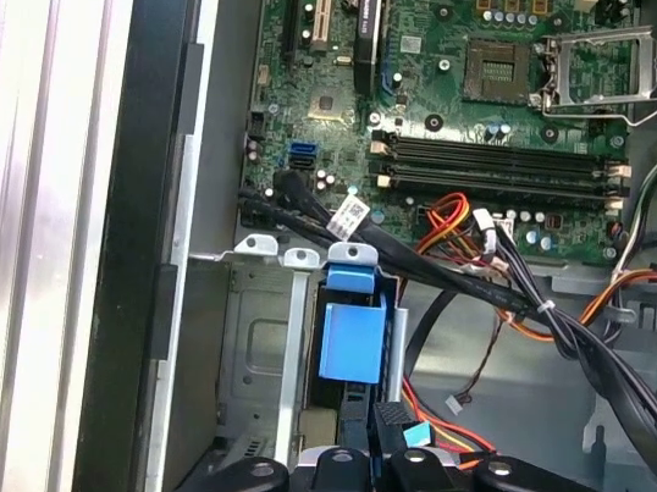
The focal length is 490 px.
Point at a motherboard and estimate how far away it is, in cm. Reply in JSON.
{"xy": [430, 68], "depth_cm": 31.7}
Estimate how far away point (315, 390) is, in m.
0.17
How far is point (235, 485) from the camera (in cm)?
10.1
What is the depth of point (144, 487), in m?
0.16
